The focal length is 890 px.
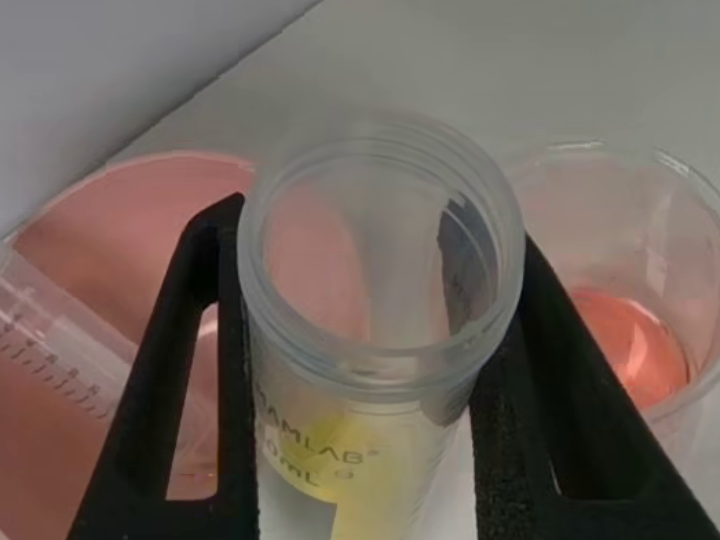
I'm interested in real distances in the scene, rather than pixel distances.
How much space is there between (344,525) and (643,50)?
30.5cm

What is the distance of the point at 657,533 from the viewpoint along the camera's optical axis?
7.7cm

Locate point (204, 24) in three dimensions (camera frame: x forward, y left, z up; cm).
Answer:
(39.0, 7.0, 11.0)

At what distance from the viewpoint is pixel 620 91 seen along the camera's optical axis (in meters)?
0.375

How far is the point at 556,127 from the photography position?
1.230 feet

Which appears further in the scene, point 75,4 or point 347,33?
point 347,33

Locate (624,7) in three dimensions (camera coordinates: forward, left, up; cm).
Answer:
(38.9, -11.2, 11.2)

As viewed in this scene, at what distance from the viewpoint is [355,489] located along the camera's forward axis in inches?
4.73

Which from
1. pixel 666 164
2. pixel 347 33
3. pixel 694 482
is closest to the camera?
pixel 666 164

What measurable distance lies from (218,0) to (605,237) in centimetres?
19.6

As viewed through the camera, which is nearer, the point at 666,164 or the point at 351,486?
the point at 351,486

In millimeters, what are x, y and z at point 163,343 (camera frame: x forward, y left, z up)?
(101, 23, -8)

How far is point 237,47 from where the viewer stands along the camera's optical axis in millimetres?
413

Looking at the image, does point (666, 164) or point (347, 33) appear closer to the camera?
point (666, 164)

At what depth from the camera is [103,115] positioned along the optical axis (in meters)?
0.393

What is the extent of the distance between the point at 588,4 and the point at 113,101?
8.37 inches

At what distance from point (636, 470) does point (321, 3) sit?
368 millimetres

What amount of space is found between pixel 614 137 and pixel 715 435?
12.3cm

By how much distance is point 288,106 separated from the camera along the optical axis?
40.3 cm

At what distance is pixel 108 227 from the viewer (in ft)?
1.089

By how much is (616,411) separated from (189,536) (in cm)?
4.3

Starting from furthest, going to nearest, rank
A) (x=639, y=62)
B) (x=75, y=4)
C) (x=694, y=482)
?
(x=639, y=62) > (x=75, y=4) > (x=694, y=482)

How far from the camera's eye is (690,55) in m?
0.374
